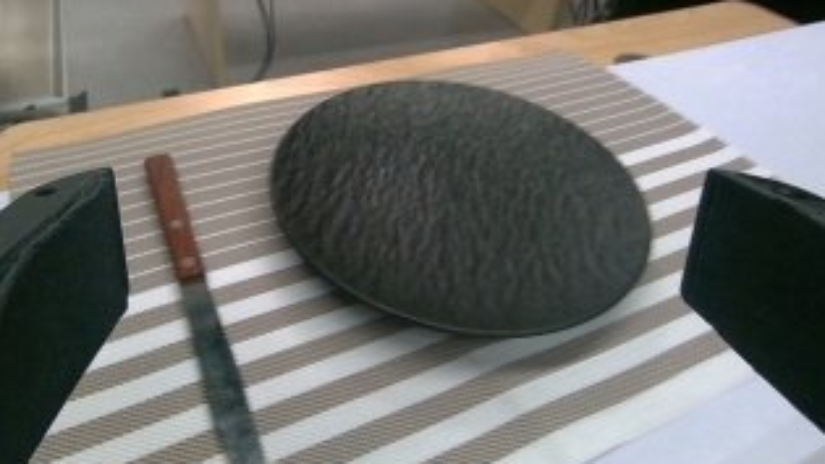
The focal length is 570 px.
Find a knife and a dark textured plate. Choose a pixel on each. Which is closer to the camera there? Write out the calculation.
Knife: at (234, 420), depth ≈ 22.8 cm
Dark textured plate: at (459, 208), depth ≈ 32.3 cm
Depths: 22.8 < 32.3
Closer: knife
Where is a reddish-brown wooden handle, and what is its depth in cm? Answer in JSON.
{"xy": [163, 182], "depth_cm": 32.0}
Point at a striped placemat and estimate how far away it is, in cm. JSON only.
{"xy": [402, 407], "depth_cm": 23.8}
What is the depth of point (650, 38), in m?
0.574
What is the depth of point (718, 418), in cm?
24.3
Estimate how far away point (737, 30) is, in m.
0.596
